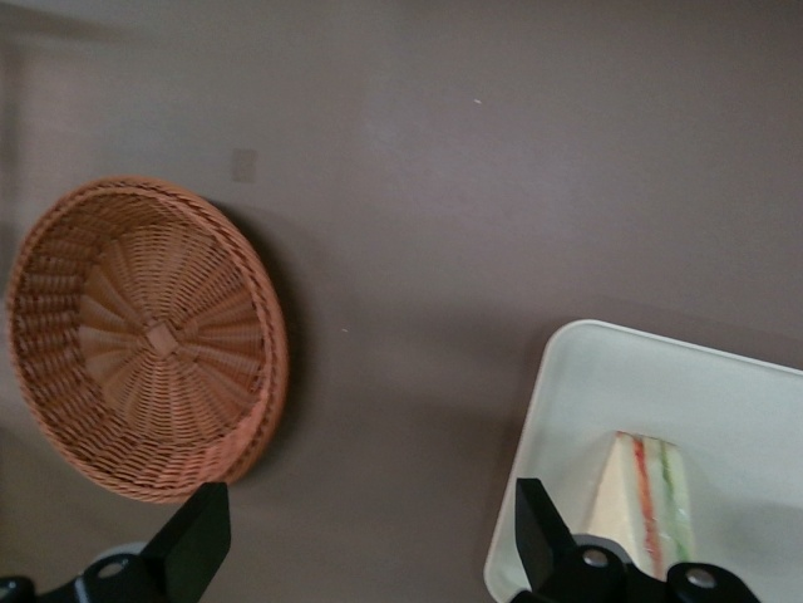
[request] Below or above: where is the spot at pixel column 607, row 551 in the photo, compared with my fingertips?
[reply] Below.
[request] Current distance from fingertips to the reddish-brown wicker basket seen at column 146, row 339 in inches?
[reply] Roughly 15.7 inches.
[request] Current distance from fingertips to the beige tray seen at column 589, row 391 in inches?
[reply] Roughly 10.9 inches.
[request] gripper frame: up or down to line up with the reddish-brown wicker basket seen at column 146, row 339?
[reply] Down.
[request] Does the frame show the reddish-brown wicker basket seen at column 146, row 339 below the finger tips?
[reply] No.
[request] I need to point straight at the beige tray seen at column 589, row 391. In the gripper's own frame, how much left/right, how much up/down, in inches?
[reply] 6.3 inches right, then 2.0 inches down.
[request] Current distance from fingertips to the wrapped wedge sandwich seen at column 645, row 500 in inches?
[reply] Roughly 11.0 inches.
